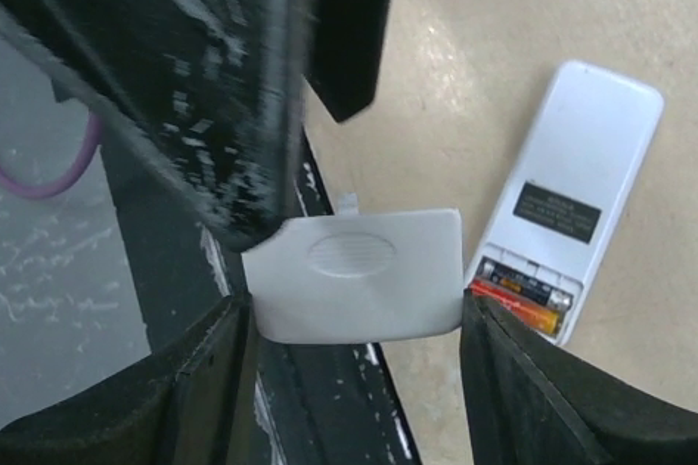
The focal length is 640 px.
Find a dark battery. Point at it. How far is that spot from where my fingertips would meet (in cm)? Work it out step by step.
Where the fingertips would meet: at (362, 290), depth ~ 14.8 cm
Dark battery: at (495, 272), depth ~ 30.0 cm
Forward = object depth - fingertip depth = 30.0 - 14.8 = 15.2 cm
Right of the fingertips ~ 6.0 cm
Down from the fingertips ~ 1.8 cm
Total distance = sqrt(forward**2 + right**2 + down**2) = sqrt(15.2**2 + 6.0**2 + 1.8**2) = 16.4 cm
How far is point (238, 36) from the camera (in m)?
0.086
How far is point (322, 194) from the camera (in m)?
0.336
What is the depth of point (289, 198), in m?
0.102
